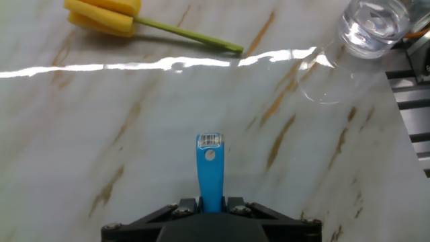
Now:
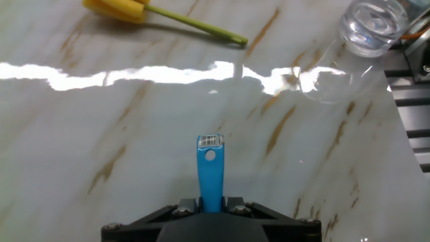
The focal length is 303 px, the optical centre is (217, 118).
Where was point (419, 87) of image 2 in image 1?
[422, 88]
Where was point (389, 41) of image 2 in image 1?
[390, 42]
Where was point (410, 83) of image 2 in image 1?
[412, 84]
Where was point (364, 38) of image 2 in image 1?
[364, 39]
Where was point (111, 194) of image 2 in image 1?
[111, 218]
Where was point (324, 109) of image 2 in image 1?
[324, 117]
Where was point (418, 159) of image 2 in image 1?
[422, 164]
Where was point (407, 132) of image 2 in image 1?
[410, 136]
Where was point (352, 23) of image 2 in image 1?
[351, 24]
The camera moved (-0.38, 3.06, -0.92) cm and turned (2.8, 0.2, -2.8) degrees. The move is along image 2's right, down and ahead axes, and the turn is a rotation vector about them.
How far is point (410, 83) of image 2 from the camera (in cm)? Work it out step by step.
In image 1: (412, 84)
Lens distortion: small
With the camera's turn undone = (412, 84) rotated by (-2.8, -0.2, 2.8) degrees = (411, 108)
Parallax in y = 108 - 83 = 25 px
Pixels from centre = 108 - 118 = -10 px
Depth = (focal length * move down - pixels from centre * move ahead) / parallax = (303 * 3.06 - (-10) * (-0.92)) / 25 = (927.18 - 9.2) / 25 = 917.98 / 25 = 36.7 cm
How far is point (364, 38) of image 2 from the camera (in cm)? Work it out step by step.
In image 1: (364, 39)
Lens distortion: small
With the camera's turn undone = (364, 39) rotated by (-2.8, -0.2, 2.8) degrees = (364, 62)
Parallax in y = 62 - 38 = 24 px
Pixels from centre = 62 - 118 = -56 px
Depth = (focal length * move down - pixels from centre * move ahead) / parallax = (303 * 3.06 - (-56) * (-0.92)) / 24 = (927.18 - 51.52) / 24 = 875.66 / 24 = 36.5 cm
